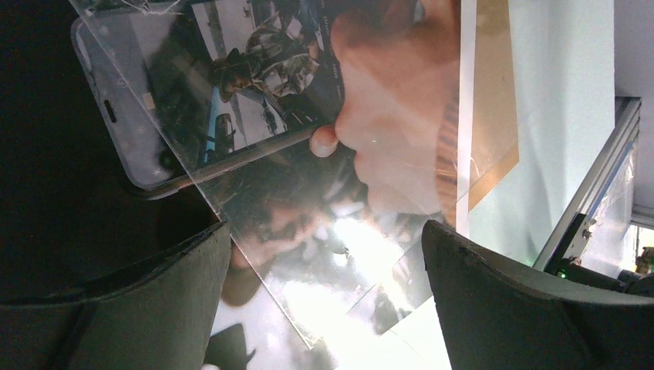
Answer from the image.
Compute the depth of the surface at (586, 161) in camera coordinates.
17.3 in
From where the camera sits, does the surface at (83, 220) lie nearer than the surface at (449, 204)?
yes
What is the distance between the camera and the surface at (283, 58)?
5.9 in
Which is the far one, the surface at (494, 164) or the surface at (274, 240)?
the surface at (494, 164)
